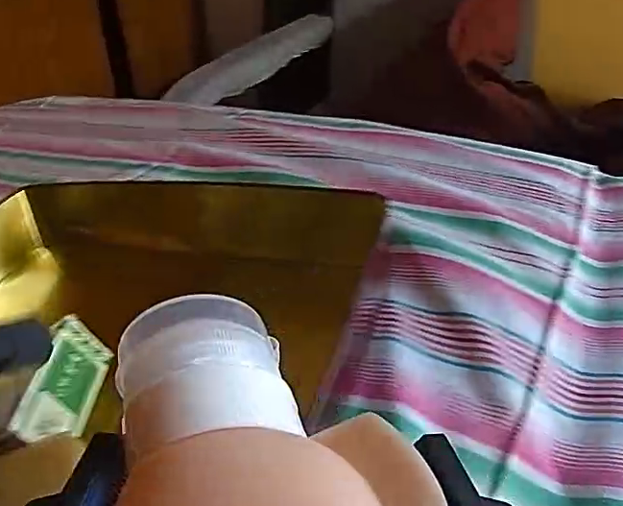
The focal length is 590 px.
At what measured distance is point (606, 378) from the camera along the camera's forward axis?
0.264 m

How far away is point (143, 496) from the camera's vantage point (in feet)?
0.289

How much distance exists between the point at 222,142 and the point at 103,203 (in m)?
0.170

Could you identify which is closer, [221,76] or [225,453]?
[225,453]

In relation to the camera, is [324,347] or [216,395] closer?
[216,395]

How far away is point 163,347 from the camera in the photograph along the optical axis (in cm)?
11.3

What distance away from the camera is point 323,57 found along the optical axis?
1080 millimetres

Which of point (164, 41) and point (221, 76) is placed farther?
point (164, 41)

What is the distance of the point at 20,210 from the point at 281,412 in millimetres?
360

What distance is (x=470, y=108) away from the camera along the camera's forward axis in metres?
0.697

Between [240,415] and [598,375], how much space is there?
0.759 ft

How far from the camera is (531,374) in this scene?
0.265m

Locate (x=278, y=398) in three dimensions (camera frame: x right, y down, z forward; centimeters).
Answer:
(-0.6, 2.7, 10.7)

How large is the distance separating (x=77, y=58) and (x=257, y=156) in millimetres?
821

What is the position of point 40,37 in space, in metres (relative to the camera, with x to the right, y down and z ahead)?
(-0.518, -0.428, 1.011)

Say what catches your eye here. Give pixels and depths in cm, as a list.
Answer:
- gold box (214, 232): 37.0 cm
- white cap (203, 364): 10.8 cm
- striped tablecloth (608, 386): 25.9 cm

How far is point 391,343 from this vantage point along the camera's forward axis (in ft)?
0.962

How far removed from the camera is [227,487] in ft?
0.276
